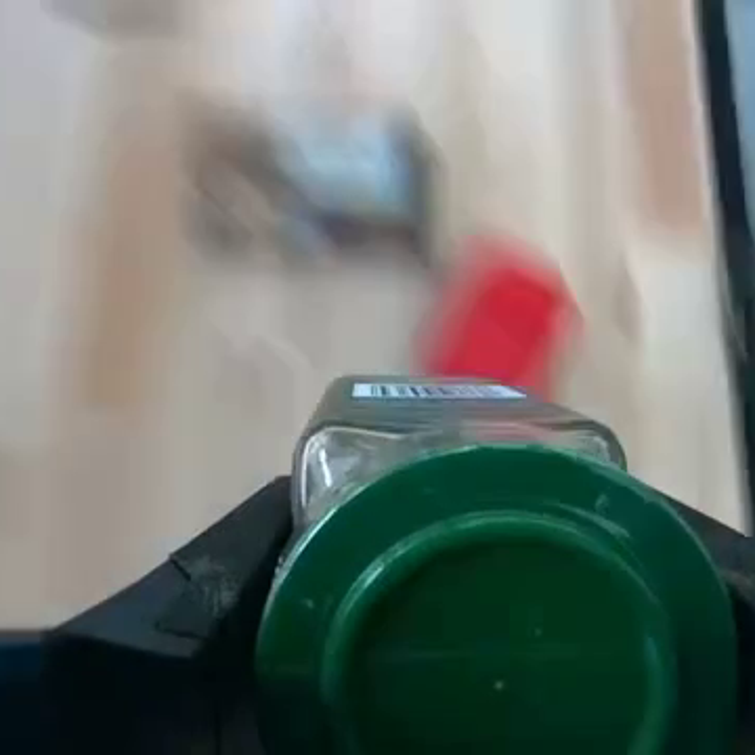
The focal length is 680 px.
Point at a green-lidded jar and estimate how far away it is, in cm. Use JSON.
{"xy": [498, 619], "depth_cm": 6.4}
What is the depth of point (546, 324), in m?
0.270
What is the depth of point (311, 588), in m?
0.064
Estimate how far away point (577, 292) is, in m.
0.365
